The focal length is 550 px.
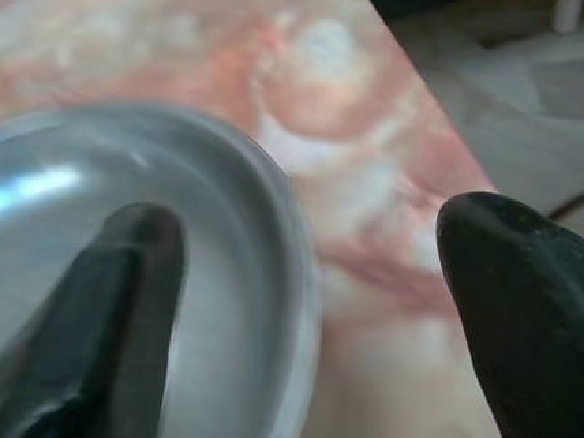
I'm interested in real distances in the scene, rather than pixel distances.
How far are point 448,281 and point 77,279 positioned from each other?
0.233ft

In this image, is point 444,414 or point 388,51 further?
point 388,51

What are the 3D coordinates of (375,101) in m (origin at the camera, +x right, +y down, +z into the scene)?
(0.030, -0.043, 0.204)

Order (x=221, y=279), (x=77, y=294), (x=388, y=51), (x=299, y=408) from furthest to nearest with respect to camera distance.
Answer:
(x=388, y=51) > (x=221, y=279) > (x=299, y=408) > (x=77, y=294)

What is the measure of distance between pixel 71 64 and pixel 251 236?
0.660 feet

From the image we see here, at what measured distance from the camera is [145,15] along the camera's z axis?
317mm

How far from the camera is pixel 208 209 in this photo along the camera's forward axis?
0.17 m

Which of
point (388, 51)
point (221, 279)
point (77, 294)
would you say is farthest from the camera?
point (388, 51)

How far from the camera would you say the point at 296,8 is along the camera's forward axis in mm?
273

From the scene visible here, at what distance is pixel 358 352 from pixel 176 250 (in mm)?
56

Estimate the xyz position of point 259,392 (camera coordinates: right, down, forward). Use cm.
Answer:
(-0.7, 4.0, 12.5)

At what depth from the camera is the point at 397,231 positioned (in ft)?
0.52

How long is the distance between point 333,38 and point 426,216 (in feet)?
0.38

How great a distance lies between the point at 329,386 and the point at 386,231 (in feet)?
0.17

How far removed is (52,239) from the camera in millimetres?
183

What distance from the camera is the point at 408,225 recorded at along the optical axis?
0.518 feet

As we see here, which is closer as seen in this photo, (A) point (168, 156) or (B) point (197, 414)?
(B) point (197, 414)

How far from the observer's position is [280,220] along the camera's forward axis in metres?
0.14

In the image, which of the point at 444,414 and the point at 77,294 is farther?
the point at 444,414

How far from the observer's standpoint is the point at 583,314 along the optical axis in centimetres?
6.2

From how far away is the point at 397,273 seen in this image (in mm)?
146

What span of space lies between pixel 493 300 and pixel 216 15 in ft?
0.83

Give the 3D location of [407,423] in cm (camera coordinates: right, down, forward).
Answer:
(2.5, 4.4, 11.8)
